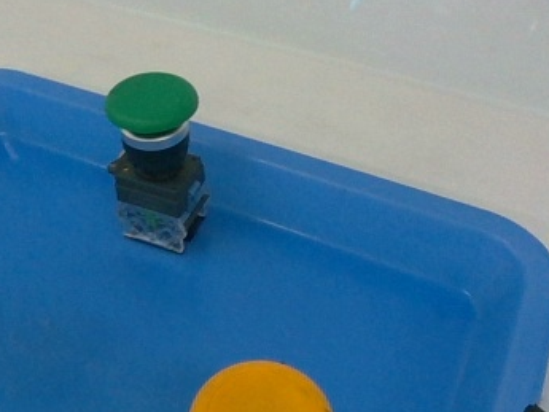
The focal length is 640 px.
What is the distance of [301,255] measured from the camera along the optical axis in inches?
11.92

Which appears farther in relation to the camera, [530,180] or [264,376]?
[530,180]

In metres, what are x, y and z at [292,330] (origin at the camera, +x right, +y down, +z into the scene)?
(0.007, 0.054, 0.273)

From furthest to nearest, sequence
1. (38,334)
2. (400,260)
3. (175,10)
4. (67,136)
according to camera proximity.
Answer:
(175,10) > (67,136) > (400,260) > (38,334)

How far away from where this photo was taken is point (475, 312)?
0.28m

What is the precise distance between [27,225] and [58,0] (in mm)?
247

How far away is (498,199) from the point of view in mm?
342

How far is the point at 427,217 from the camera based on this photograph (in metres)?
0.29

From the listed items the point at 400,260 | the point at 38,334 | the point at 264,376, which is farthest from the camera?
the point at 400,260

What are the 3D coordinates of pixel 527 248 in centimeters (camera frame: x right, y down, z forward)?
(10.2, 1.9, 27.3)

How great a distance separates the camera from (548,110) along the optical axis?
406mm

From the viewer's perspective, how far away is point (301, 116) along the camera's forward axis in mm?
389

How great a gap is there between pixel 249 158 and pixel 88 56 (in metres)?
0.19

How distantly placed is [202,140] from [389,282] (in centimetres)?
11.0

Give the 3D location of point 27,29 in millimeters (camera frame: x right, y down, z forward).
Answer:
(-177, -127, 458)

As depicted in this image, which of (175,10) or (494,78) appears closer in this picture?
(494,78)

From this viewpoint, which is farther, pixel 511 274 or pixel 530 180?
pixel 530 180

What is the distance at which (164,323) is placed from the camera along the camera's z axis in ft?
0.89

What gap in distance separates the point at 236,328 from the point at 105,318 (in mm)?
58

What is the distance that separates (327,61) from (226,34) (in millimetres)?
75

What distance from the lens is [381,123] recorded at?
15.26 inches

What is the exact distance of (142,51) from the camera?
43.8cm

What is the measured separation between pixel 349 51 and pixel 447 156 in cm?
11.4
